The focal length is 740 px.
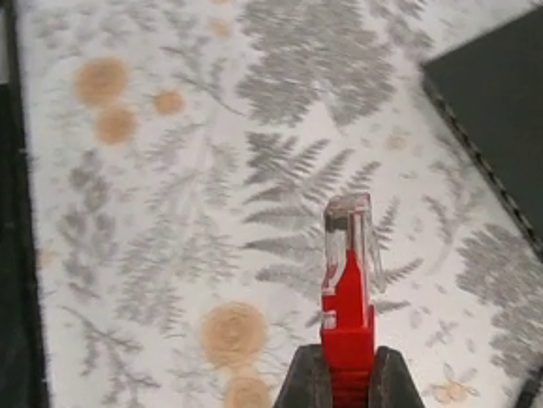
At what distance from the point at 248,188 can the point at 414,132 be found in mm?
112

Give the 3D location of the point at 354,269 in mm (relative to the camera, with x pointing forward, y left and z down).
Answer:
(129, -15, 12)

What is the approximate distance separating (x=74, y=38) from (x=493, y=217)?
1.078ft

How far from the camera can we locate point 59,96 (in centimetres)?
54.4

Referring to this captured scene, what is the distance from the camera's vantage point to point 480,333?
0.41 meters

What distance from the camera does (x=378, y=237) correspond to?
44.6 centimetres

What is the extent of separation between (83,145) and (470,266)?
0.27 m

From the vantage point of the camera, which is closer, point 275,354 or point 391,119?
point 275,354

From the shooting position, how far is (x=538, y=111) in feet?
1.42

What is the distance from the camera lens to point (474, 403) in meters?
0.39

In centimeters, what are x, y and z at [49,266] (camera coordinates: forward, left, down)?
(48.5, 13.9, 4.0)

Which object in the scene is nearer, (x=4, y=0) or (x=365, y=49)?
(x=365, y=49)

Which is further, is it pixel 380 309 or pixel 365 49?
pixel 365 49

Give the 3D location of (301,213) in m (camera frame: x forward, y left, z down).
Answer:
(0.464, -0.020, 0.006)

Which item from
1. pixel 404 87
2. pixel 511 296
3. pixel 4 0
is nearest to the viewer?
pixel 511 296

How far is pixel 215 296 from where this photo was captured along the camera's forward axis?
1.482 ft

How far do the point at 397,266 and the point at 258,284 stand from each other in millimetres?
85

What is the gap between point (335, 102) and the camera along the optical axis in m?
0.49

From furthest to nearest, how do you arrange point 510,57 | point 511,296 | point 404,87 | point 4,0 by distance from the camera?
point 4,0
point 404,87
point 510,57
point 511,296

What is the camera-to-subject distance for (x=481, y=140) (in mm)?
433

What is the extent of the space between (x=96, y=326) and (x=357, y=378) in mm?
357

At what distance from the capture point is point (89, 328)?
1.510ft

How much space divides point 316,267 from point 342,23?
18.2 centimetres
